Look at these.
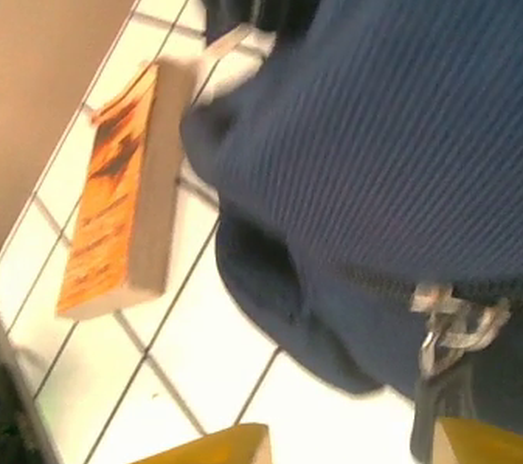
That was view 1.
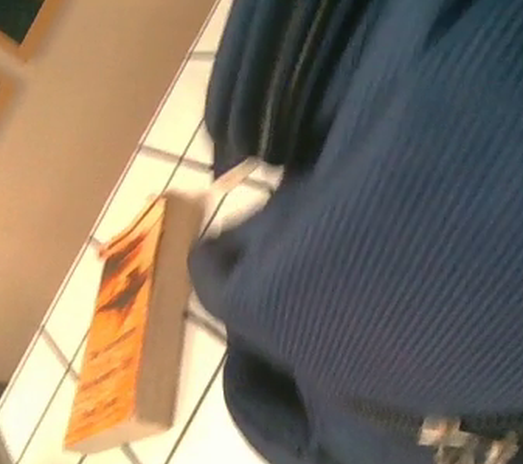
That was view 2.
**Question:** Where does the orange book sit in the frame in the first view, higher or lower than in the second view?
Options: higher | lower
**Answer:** higher

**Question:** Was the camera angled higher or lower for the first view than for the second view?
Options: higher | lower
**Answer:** lower

